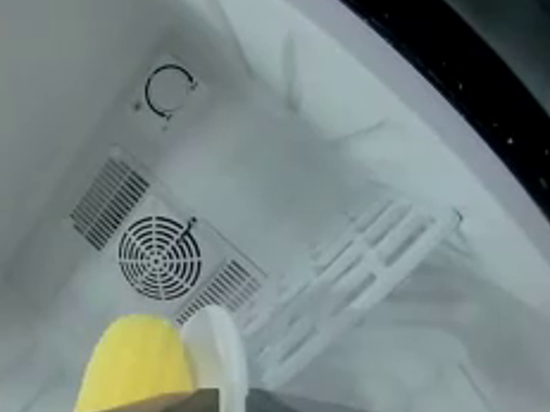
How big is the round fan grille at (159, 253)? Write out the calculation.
Real span ≈ 8.0 cm
Opposite edges: (159, 217), (159, 298)
Span in the image = 298 - 217 = 81 px
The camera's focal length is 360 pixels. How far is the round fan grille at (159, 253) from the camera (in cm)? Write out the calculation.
Distance from the camera = focal length * real span / span in the image = 360 * 8.0 / 81 = 35.6 cm
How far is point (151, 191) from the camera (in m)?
0.33
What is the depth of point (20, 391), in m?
0.29
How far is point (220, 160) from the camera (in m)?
0.31
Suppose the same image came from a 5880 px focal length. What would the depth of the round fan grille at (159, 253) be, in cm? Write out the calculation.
Distance from the camera = focal length * real span / span in the image = 5880 * 8.0 / 81 = 580.7 cm
